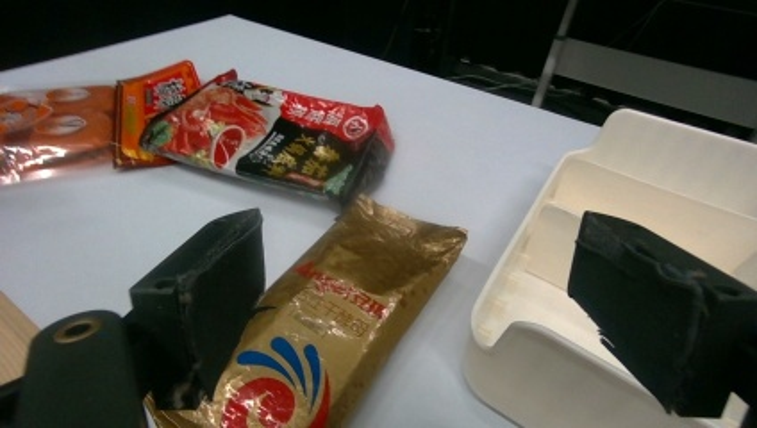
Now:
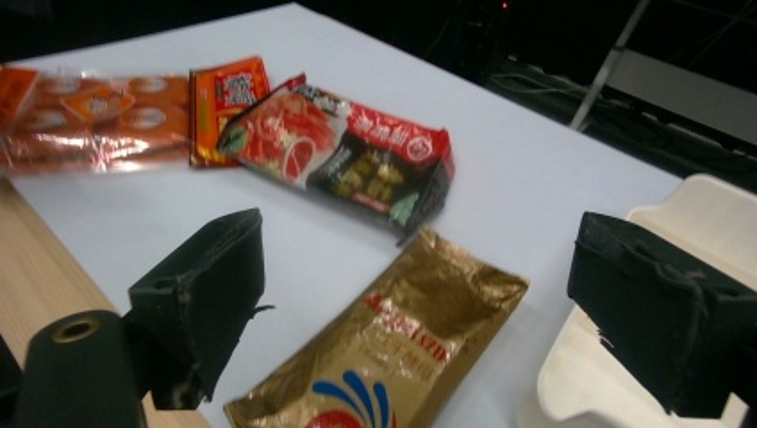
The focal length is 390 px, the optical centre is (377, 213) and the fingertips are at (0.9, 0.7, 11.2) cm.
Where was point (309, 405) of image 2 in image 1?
[233, 377]
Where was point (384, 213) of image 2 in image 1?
[318, 187]
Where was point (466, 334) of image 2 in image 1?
[403, 288]
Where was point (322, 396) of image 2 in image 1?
[247, 367]
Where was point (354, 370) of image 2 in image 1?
[283, 336]
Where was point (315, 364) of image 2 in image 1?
[242, 336]
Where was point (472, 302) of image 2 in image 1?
[412, 259]
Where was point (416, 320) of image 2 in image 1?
[350, 280]
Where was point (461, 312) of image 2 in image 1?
[399, 269]
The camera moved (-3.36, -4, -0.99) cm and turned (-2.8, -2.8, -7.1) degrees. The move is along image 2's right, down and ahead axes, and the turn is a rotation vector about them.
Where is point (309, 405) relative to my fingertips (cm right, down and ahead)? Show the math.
Match in image 1: (233, 377)
Lens distortion: small
With the camera's turn undone = (233, 377) rotated by (2.8, 2.8, 7.1) degrees = (239, 335)
Disparity in x = 239 - 309 = -70 px
Pixels from centre = 239 - 377 = -138 px
Depth = (focal length × move right - pixels from centre × move ahead) / disparity = (390 × (-3.36) - (-138) × (-0.99)) / (-70) = (-1310.4 - 136.62) / (-70) = -1447.02 / (-70) = 20.7 cm
Right of the camera = (x - centre x) × depth / focal length = (309 - 377) × 20.7 / 390 = -3.6 cm
Down from the camera = (y - centre y) × depth / focal length = (405 - 213) × 20.7 / 390 = 10.2 cm
From the fingertips = (right, down, depth) - fingertips = (-3.6, 10.2, 20.7) - (0.9, 0.7, 11.2) = (-4.5, 9.5, 9.5) cm
Would closing now pinch that exact spot? no
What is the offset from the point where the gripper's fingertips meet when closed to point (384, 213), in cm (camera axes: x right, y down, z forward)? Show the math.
Match in image 1: (318, 187)
Lens distortion: small
With the camera's turn undone = (318, 187) rotated by (2.8, 2.8, 7.1) degrees = (342, 162)
Disparity in y = 162 - 213 = -51 px
Pixels from centre = 162 - 213 = -51 px
Depth = (focal length × move down - pixels from centre × move ahead) / disparity = (390 × (-4) - (-51) × (-0.99)) / (-51) = (-1560 - 50.49) / (-51) = -1610.49 / (-51) = 31.6 cm
Right of the camera = (x - centre x) × depth / focal length = (384 - 377) × 31.6 / 390 = 0.6 cm
Down from the camera = (y - centre y) × depth / focal length = (213 - 213) × 31.6 / 390 = 0.0 cm
From the fingertips = (right, down, depth) - fingertips = (0.6, 0.0, 31.6) - (0.9, 0.7, 11.2) = (-0.3, -0.7, 20.4) cm
Would closing now pinch that exact spot? no
